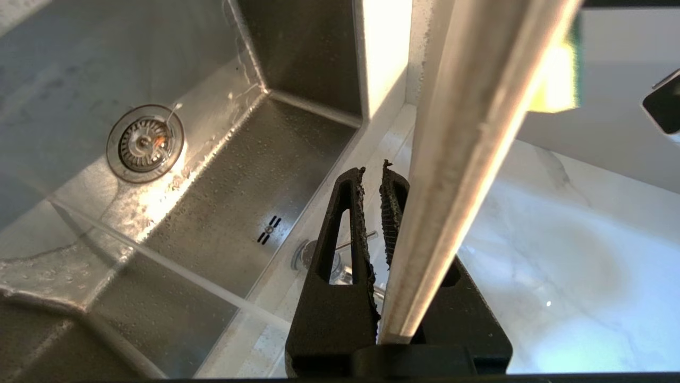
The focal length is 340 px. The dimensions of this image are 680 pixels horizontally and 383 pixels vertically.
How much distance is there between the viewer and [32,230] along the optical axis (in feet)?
1.254

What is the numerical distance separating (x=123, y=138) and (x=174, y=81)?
0.104 meters

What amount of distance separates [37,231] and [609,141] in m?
0.861

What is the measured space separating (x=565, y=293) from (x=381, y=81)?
0.454 meters

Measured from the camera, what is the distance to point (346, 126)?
618 millimetres

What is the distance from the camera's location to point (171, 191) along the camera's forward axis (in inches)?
21.30

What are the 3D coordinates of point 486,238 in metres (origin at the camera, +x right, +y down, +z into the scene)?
(0.255, 0.079, 0.598)

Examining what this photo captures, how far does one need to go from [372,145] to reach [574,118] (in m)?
0.361

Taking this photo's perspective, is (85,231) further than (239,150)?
No

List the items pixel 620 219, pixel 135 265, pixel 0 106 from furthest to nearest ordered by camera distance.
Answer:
1. pixel 620 219
2. pixel 135 265
3. pixel 0 106

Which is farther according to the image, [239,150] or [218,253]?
[239,150]

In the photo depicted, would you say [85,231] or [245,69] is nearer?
[85,231]

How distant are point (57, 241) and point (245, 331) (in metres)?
0.261

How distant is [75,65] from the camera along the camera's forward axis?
362 millimetres

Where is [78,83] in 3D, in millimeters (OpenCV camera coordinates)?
(-290, -121, 372)

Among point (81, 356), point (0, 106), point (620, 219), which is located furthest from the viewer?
point (620, 219)

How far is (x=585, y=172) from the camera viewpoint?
0.644m

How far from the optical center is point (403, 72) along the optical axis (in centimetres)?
66.1

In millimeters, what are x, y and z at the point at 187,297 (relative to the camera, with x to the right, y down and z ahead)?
(-219, 147, 483)

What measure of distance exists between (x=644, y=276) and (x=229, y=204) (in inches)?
26.68

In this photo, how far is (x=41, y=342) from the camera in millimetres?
416

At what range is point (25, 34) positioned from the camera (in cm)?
31.9

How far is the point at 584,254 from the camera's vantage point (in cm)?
56.8
